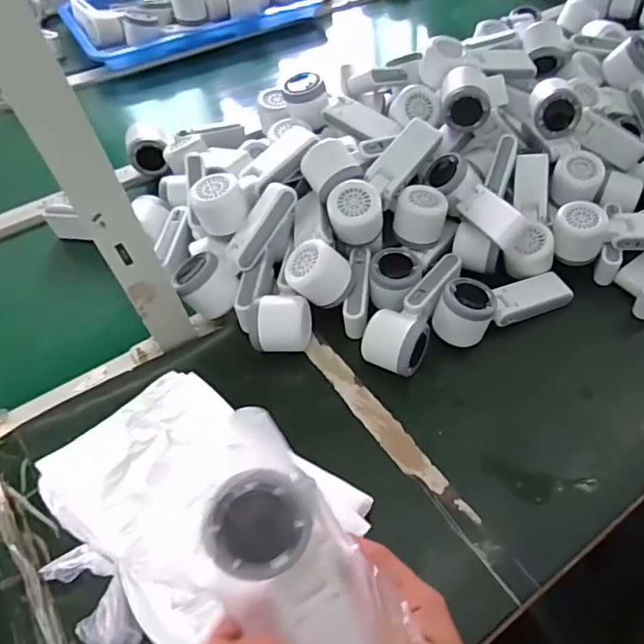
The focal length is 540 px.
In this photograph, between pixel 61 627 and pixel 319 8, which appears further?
pixel 319 8

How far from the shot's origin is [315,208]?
0.627 metres

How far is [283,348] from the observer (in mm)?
558

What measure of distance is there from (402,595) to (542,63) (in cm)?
76.9

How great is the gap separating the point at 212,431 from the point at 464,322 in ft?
0.876

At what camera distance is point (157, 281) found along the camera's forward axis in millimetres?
544

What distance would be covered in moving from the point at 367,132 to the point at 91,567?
21.20 inches

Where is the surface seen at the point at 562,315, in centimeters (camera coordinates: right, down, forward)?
(27.2, -0.8, 57.1)

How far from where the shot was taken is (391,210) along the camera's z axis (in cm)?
63.0

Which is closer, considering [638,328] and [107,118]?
[638,328]

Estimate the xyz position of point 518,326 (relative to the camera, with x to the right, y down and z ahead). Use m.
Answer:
(0.220, 0.006, 0.571)

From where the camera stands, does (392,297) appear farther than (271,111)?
No

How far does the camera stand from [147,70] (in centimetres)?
110.9

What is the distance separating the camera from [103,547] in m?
0.427

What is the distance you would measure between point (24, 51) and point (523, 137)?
578 millimetres

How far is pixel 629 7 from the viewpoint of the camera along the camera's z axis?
3.325ft

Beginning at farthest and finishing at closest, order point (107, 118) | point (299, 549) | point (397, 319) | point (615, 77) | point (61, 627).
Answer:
point (107, 118)
point (615, 77)
point (397, 319)
point (61, 627)
point (299, 549)

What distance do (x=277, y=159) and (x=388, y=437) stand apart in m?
0.350

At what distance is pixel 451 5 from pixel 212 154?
2.897ft

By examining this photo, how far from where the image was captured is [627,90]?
0.705 m

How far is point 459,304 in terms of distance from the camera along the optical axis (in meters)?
0.537

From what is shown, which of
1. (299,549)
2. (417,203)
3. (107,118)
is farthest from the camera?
(107,118)

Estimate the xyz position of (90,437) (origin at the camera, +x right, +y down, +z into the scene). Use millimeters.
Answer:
(-189, 98, 479)
